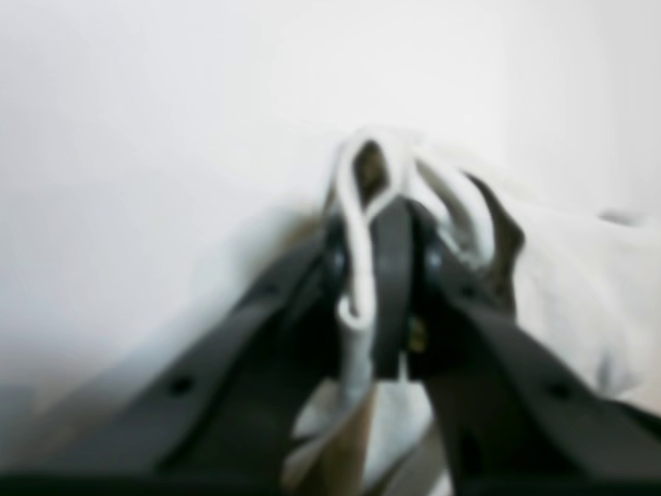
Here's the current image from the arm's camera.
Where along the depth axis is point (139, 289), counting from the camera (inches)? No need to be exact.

5 in.

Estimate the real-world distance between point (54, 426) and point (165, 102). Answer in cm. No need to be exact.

10 cm.

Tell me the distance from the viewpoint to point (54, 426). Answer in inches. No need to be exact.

5 in.

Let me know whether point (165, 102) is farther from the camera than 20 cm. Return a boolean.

False

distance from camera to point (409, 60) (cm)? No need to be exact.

15 cm.

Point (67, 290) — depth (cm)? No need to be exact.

13 cm.

